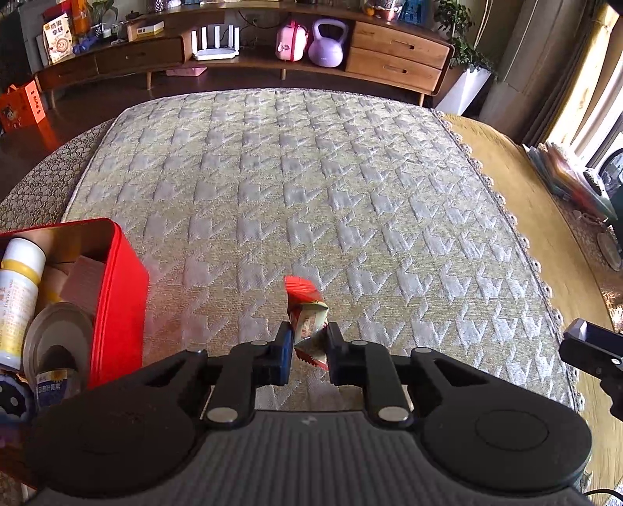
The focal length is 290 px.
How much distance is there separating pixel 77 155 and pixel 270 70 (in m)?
1.548

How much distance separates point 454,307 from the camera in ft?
0.754

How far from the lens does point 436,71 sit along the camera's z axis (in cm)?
118.5

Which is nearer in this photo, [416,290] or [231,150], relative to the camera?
[416,290]

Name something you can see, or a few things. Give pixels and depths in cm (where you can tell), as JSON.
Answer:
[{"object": "red tin box", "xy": [121, 296], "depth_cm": 15.6}, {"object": "quilted mat", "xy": [296, 187], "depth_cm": 28.2}, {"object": "round tin", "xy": [58, 346]}]

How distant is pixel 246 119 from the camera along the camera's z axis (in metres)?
0.338

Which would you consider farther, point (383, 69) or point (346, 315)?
point (383, 69)

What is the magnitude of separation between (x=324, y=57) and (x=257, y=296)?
4.658ft

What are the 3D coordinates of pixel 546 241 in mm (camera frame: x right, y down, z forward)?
(326, -24, 301)

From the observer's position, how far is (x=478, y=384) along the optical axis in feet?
0.229

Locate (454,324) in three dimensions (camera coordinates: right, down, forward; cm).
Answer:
(12.3, 5.5, 22.1)

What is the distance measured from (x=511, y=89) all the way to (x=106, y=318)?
1896mm

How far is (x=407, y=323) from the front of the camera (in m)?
0.217

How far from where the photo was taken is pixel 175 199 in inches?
10.12

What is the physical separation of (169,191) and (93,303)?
133mm

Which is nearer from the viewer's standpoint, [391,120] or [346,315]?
[346,315]

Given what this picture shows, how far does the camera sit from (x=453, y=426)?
0.052 meters

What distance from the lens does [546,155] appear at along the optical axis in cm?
40.6
